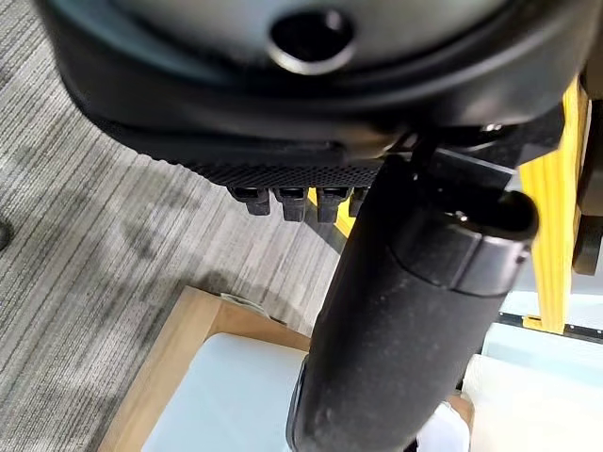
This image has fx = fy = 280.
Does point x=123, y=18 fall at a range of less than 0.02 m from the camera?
no
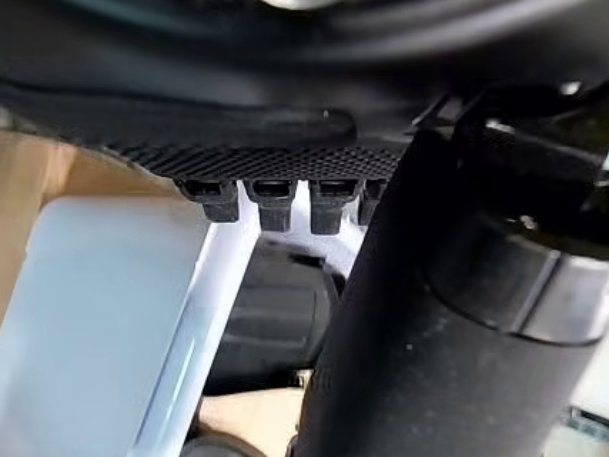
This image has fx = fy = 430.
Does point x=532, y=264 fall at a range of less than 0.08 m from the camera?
yes
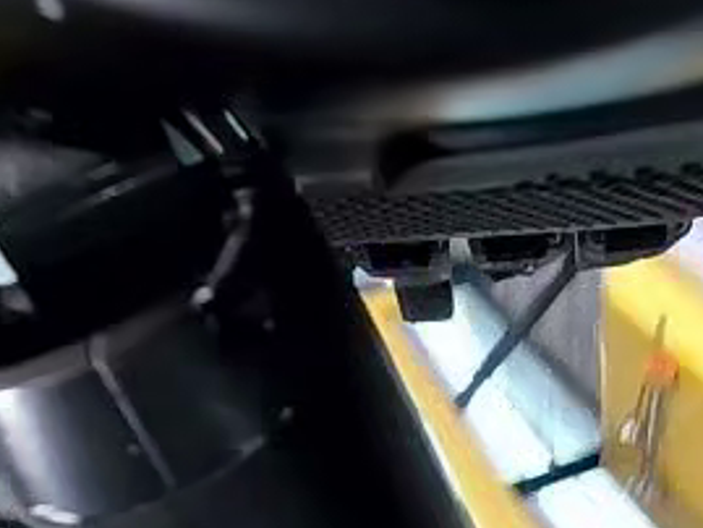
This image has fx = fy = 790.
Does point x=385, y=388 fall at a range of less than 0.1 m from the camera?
yes
